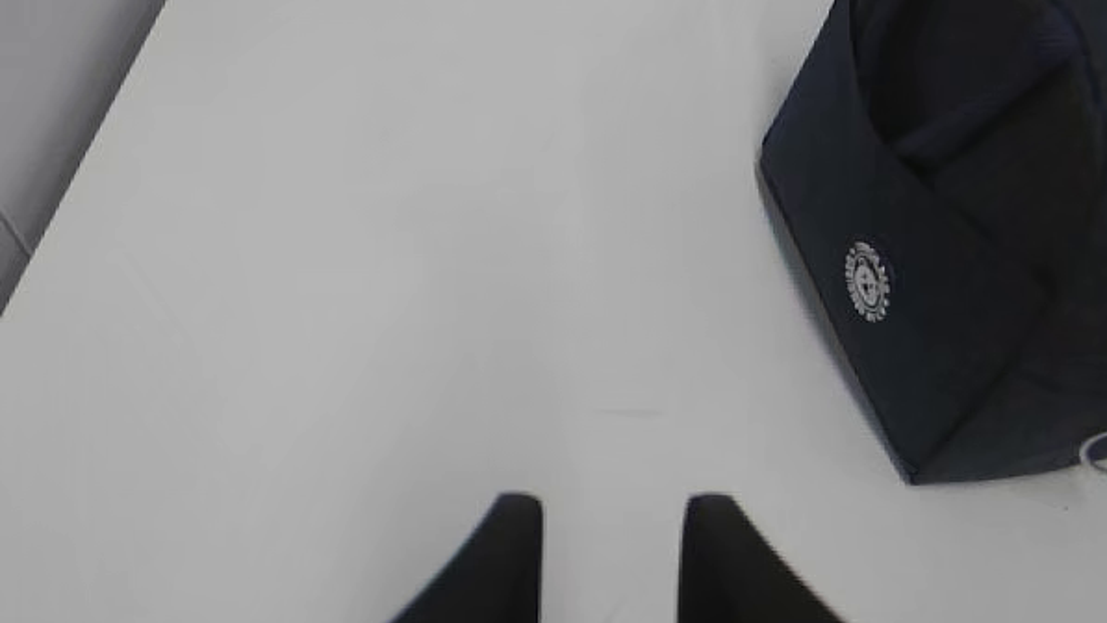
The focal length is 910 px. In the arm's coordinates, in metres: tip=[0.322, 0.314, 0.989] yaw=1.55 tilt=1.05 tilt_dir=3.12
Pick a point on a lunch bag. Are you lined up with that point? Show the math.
Lunch bag: at (992, 175)
Going straight down, the gripper lands: below the picture
Gap right in the picture ≈ 0.131 m
Gap up in the picture ≈ 0.179 m
Picture right, in the arm's axes = (cos(yaw), sin(yaw)) = (cos(1.55), sin(1.55)) = (0.021, 1.000)
Picture up, in the arm's axes = (-sin(yaw), cos(yaw)) = (-1.000, 0.021)
Move = gap right * picture right + gap up * picture up = 0.131 * (0.021, 1.000) + 0.179 * (-1.000, 0.021) = (-0.176, 0.135) m
Goal = tip + move = (0.322, 0.314) + (-0.176, 0.135) = (0.146, 0.449) m
Length of the move = sqrt((-0.176)^2 + 0.135^2) = 0.222 m
Lined up (within 0.02 m)? 0.222 >= 0.02, so no
